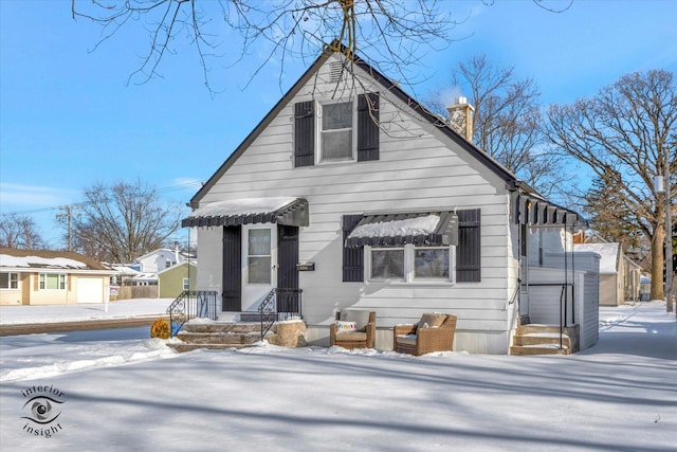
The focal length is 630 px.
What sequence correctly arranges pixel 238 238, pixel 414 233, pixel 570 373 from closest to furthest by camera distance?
pixel 570 373 → pixel 414 233 → pixel 238 238

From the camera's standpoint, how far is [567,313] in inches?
519

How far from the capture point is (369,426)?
5.97 metres

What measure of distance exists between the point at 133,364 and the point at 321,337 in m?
4.17

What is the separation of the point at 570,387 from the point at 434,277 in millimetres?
4562

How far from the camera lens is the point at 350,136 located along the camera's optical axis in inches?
521

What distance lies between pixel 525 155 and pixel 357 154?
2286cm

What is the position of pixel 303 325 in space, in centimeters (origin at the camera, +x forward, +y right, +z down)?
(1312, -74, 208)

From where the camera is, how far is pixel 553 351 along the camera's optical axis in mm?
11680

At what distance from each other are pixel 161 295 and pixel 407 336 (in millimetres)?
47857

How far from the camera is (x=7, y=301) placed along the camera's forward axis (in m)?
39.2

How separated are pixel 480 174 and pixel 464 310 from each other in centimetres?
261

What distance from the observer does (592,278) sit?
14.6 metres

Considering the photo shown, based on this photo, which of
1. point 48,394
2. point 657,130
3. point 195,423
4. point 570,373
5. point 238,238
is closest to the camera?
point 195,423

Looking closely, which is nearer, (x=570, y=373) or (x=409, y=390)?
(x=409, y=390)

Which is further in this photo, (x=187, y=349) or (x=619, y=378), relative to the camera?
(x=187, y=349)

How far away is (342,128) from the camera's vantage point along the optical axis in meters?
13.4

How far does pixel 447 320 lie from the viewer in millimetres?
11812

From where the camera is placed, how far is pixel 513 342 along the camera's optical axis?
1193 cm

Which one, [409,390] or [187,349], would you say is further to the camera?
[187,349]

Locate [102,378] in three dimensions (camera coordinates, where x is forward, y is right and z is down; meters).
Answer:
(8.66, -3.26, 2.10)

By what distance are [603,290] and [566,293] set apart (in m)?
28.0

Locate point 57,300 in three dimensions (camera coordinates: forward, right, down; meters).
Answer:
(41.69, -18.64, 4.91)
